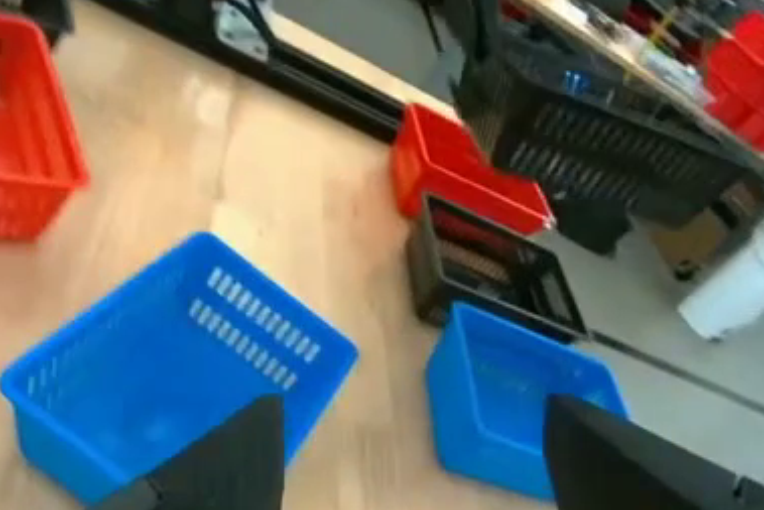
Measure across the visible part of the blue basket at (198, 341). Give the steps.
True size ~ 15.1 cm
Edge pixels: (56, 479), (300, 304)
Size in the image = sqrt((300 - 56)**2 + (479 - 304)**2) = 300 px
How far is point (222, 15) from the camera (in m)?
0.611
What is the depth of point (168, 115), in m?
0.517
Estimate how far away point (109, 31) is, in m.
0.551
